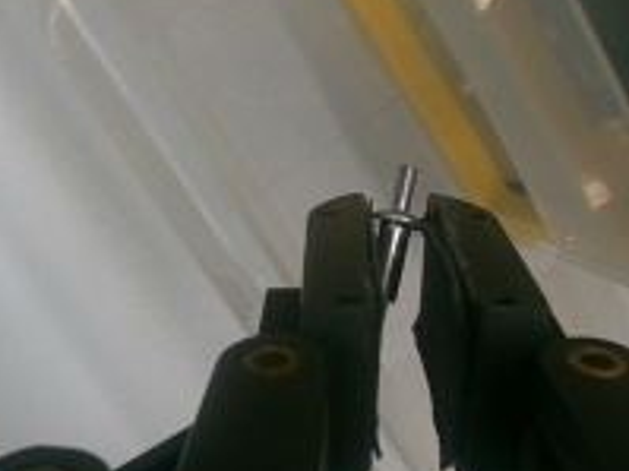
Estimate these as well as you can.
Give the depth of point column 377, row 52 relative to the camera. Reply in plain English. I'd say 298 mm.
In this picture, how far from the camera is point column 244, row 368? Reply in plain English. Around 73 mm.
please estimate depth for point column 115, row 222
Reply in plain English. The camera is 306 mm from point column 115, row 222.
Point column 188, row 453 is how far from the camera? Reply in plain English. That's 61 mm.
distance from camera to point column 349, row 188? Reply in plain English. 318 mm or so.
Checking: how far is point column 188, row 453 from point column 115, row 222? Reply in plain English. They're about 258 mm apart.
